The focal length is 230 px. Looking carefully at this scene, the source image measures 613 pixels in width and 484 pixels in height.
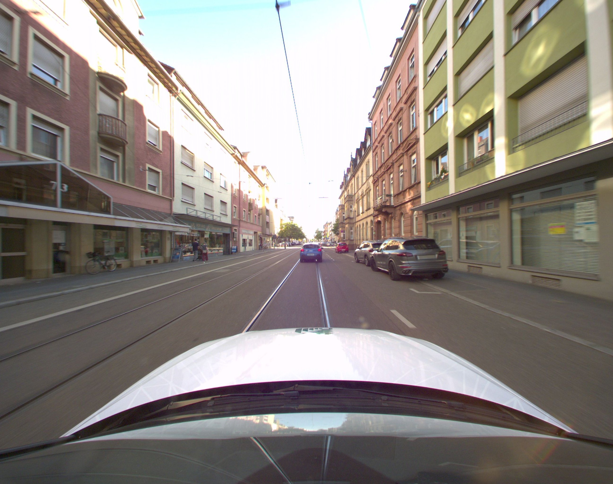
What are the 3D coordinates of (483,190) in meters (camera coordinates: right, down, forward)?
(6.53, -1.89, 8.68)

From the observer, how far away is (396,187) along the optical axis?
62.6 feet

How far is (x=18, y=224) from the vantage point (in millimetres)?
9095

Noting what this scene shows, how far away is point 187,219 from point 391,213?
17.8m

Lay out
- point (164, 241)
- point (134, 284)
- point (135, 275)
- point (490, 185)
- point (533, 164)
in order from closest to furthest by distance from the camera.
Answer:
point (533, 164), point (490, 185), point (134, 284), point (135, 275), point (164, 241)

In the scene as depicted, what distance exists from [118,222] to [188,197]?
9.91 meters

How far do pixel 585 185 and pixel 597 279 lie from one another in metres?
2.50

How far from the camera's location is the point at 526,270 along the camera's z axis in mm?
7447

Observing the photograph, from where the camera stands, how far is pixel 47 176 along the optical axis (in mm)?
9455

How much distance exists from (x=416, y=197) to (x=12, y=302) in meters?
18.1

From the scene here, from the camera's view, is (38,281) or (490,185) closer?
(490,185)

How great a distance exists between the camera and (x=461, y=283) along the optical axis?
25.8 feet

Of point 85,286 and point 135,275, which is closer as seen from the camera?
point 85,286

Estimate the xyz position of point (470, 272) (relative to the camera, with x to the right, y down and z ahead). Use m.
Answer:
(6.88, 1.36, 9.84)

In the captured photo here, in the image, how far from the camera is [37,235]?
9484mm

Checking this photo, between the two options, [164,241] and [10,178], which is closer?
[10,178]

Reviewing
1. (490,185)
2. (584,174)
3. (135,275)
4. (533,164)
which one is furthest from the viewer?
(135,275)

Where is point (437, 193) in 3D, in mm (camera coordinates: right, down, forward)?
(6951, -2559, 12550)

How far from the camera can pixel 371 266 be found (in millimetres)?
12268

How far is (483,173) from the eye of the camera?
9.19 m

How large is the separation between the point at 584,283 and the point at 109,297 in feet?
42.6

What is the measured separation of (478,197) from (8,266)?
18.7 meters

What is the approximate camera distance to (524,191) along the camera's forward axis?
753 centimetres
